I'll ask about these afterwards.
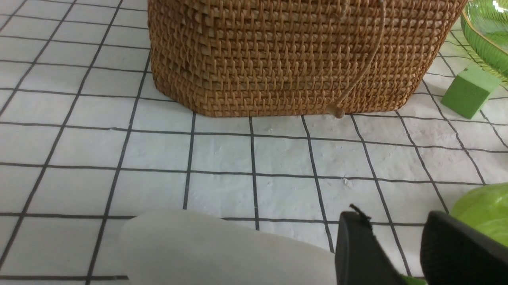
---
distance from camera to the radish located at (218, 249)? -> approximately 0.198 meters
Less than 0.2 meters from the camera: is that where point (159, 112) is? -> no
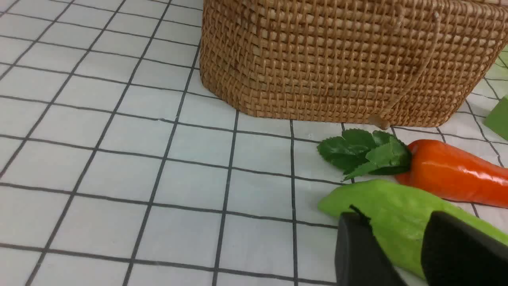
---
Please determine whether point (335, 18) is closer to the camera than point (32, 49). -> yes
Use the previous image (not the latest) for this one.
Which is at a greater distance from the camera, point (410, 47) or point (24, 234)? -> point (410, 47)
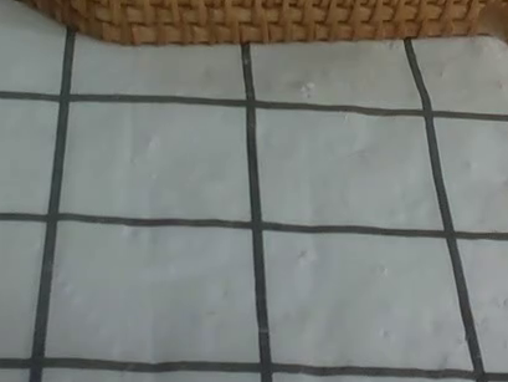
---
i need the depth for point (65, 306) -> approximately 0.242 meters
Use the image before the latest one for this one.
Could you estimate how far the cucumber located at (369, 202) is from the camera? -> approximately 0.219 meters
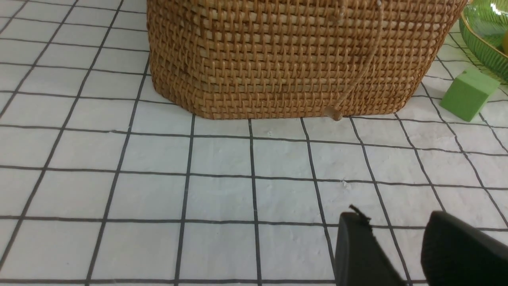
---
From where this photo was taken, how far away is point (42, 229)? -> approximately 0.213 meters
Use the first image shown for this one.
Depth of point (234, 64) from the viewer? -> approximately 0.264 meters
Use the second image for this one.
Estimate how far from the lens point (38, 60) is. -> approximately 0.312 meters
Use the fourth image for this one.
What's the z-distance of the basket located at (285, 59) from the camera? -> approximately 0.269 meters
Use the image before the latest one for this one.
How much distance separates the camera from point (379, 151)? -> approximately 0.285 meters
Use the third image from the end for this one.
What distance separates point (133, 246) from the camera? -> approximately 0.209 meters
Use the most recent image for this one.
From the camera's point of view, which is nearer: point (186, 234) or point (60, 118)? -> point (186, 234)
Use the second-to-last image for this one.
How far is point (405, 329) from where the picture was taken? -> approximately 0.250 meters
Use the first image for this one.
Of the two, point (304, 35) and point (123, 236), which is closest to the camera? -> point (123, 236)
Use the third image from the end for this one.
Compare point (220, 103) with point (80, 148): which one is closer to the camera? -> point (80, 148)
